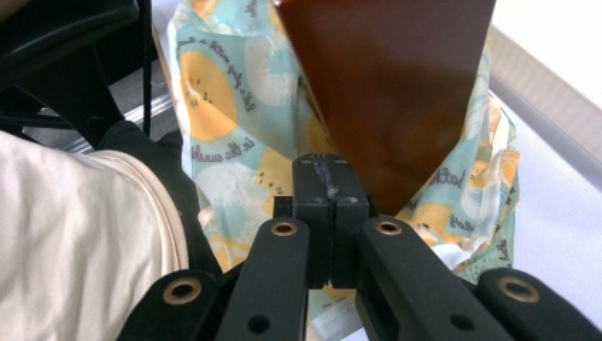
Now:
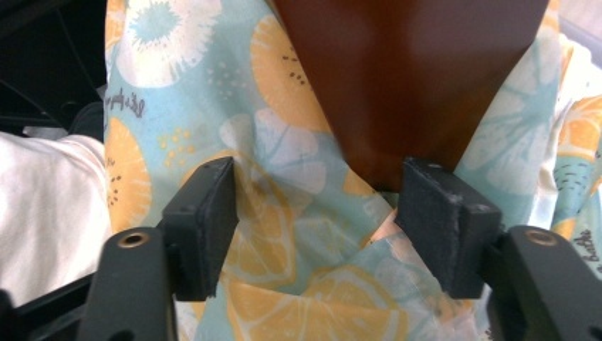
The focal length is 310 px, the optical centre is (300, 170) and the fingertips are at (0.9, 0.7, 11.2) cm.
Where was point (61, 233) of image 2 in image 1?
[121, 235]
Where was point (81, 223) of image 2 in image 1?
[134, 227]
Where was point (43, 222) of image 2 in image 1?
[109, 226]
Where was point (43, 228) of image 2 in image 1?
[110, 230]
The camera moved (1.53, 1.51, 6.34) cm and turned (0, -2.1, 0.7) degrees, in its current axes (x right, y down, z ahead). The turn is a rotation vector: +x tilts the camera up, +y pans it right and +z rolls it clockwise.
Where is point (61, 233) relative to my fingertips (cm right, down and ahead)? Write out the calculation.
In image 1: (121, 235)
Lens distortion: small
Corrected for the turn = (121, 235) rotated by (0, 2.1, -0.7) degrees = (137, 236)
Shift in x = 137 - 61 = 76 px
Pixels from centre = 137 - 300 = -163 px
Depth = (focal length × move right - pixels from centre × move ahead) / shift = (310 × 1.53 - (-163) × 6.34) / 76 = (474.3 - (-1033.42)) / 76 = 1507.72 / 76 = 19.8 cm
Right of the camera ≈ -15.5 cm
Down from the camera ≈ 4.1 cm
Offset = (right, down, depth) - fingertips = (-15.5, 4.1, 19.8) - (0.9, 0.7, 11.2) = (-16.4, 3.4, 8.6) cm
If I closed now, would that point be between the fingertips? no
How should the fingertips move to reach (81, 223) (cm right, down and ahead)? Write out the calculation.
In image 1: (134, 227)
Lens distortion: small
Corrected for the turn = (134, 227) rotated by (0, 2.1, -0.7) degrees = (149, 228)
Shift in x = 149 - 81 = 68 px
Pixels from centre = 149 - 300 = -151 px
Depth = (focal length × move right - pixels from centre × move ahead) / shift = (310 × 1.53 - (-151) × 6.34) / 68 = (474.3 - (-957.34)) / 68 = 1431.64 / 68 = 21.1 cm
Right of the camera ≈ -15.1 cm
Down from the camera ≈ 3.7 cm
Offset = (right, down, depth) - fingertips = (-15.1, 3.7, 21.1) - (0.9, 0.7, 11.2) = (-16.0, 3.0, 9.9) cm
If I closed now, would that point be between the fingertips? no
